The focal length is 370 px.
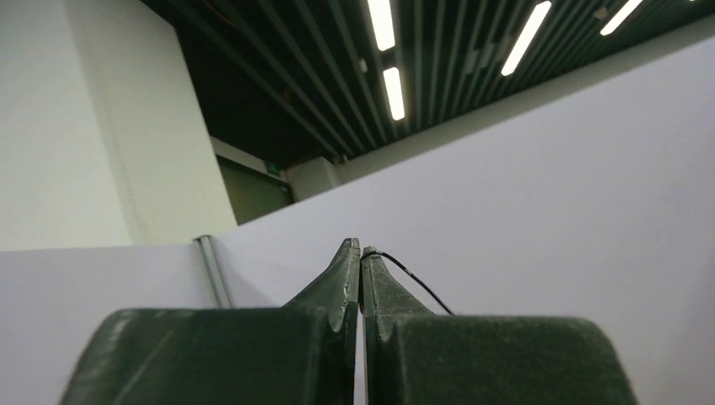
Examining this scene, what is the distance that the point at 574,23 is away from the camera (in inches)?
119.67

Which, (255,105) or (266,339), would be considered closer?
(266,339)

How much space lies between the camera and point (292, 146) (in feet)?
11.404

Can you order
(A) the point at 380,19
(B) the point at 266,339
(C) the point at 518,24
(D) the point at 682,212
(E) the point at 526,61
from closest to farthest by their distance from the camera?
1. (B) the point at 266,339
2. (D) the point at 682,212
3. (A) the point at 380,19
4. (C) the point at 518,24
5. (E) the point at 526,61

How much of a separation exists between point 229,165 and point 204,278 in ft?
7.826

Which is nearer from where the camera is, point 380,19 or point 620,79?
point 620,79

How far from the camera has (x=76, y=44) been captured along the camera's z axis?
0.949 meters

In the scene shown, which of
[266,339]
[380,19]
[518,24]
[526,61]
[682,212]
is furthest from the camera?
[526,61]

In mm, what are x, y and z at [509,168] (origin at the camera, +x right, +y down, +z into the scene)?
(269, -70, 670)

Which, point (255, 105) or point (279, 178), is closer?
point (255, 105)

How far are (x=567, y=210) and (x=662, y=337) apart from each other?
0.266 meters

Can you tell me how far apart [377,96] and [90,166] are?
8.109 ft

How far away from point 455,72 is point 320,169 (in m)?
1.660

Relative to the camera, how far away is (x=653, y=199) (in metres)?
0.631

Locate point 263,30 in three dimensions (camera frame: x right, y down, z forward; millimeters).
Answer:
(-542, -945, 1951)

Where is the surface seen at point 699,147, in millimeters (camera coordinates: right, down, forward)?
(581, -102, 623)

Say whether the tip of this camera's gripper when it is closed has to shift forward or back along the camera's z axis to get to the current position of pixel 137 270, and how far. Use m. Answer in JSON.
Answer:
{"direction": "forward", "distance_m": 0.401}

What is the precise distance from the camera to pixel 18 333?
37.5 cm

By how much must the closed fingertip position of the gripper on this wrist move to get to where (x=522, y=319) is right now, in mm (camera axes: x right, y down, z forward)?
(16, -8, -114)

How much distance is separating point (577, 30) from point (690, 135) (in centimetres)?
318.1

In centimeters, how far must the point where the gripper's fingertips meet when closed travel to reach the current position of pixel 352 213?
56.0

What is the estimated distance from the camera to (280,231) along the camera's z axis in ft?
2.388

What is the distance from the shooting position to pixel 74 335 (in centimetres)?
42.5

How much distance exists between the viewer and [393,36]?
2.275 metres

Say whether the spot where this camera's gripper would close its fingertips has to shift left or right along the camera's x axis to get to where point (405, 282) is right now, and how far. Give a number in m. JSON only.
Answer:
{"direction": "right", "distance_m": 0.078}

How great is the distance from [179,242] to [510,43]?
3.019 metres

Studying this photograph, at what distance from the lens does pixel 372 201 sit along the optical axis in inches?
27.74
